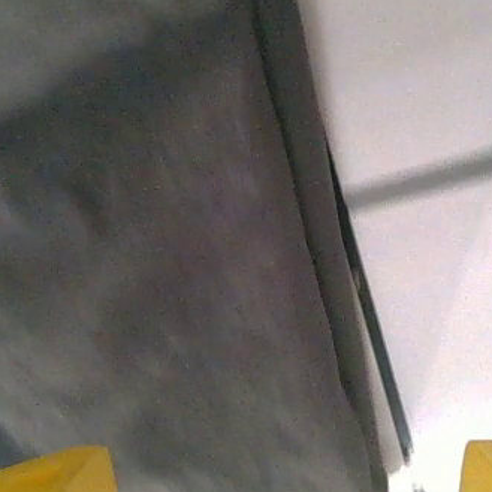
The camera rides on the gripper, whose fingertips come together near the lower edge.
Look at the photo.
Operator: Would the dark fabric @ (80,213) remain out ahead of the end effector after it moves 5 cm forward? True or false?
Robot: True
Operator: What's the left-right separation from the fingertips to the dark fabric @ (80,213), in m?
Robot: That's 0.066 m left.
